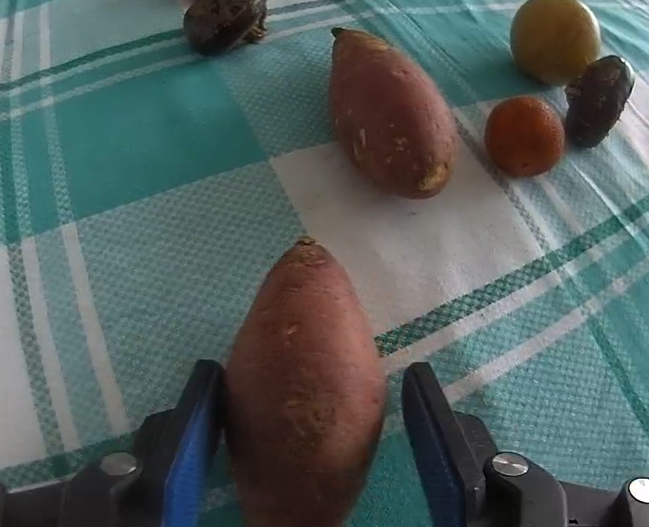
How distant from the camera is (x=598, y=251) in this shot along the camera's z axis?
16.6cm

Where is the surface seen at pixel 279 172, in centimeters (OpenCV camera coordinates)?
(-1.6, -3.2, 16.7)

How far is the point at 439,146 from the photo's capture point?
13.8 cm

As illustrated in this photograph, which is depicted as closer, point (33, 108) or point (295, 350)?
point (295, 350)

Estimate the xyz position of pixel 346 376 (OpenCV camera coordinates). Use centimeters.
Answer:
(0.5, 2.4, 10.1)

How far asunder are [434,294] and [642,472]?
0.099 m

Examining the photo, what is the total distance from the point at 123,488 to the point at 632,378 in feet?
0.531

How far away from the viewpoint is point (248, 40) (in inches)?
7.94

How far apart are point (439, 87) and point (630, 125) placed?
116 mm

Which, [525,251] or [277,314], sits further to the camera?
[525,251]

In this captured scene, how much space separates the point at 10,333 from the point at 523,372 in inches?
6.49

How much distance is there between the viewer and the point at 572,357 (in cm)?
14.3

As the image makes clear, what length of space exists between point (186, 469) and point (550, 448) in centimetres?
10.8

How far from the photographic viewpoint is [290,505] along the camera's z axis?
9.1 cm

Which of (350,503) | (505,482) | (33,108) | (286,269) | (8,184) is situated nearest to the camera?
(505,482)

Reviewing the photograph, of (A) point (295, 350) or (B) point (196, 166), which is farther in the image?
(B) point (196, 166)

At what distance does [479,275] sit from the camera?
15.4 cm

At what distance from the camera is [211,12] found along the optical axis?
0.178 m

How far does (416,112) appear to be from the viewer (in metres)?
0.139

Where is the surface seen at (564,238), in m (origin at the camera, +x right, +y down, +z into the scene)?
(0.093, -0.009, 0.168)

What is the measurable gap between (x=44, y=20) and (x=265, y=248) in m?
0.197

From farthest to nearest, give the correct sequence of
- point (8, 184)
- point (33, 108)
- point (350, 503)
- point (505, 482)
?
point (33, 108) → point (8, 184) → point (350, 503) → point (505, 482)

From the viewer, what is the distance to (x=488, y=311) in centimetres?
14.8
